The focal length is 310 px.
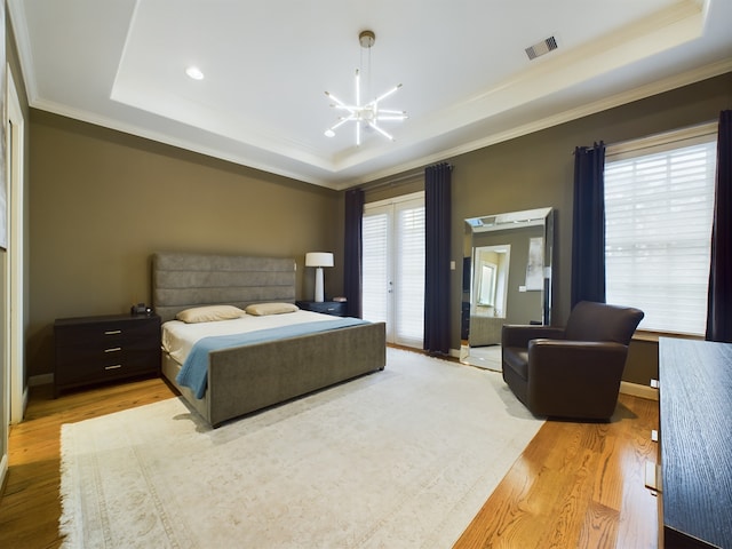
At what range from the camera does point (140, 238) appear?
3.80 m

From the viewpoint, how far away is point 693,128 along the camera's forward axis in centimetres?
277

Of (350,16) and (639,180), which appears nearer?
(350,16)

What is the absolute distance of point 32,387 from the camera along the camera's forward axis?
3.09m

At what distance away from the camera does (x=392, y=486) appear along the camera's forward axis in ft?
5.70

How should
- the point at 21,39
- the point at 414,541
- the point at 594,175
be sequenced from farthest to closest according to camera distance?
the point at 594,175
the point at 21,39
the point at 414,541

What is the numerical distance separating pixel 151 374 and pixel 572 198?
511 cm

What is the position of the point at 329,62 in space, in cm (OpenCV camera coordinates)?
(-34, -202, 296)

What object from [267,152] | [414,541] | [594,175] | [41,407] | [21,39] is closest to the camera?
[414,541]

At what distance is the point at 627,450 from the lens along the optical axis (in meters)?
2.09

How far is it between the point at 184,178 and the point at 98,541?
3.90 meters

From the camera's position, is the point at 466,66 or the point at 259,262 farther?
the point at 259,262

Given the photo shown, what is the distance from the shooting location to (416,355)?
14.8 feet

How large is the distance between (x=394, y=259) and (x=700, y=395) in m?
4.38

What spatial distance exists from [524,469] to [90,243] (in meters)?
4.59

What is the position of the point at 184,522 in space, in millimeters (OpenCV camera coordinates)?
(-863, 1179, 1478)

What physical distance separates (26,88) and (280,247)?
3.14 metres

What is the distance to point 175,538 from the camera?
1390 mm

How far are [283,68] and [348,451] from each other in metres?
3.43

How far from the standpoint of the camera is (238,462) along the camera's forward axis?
76.2 inches

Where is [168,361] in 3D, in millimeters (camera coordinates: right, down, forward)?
(-2065, 916, 3248)

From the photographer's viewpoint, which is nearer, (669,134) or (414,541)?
(414,541)

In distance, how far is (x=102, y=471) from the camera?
72.5 inches
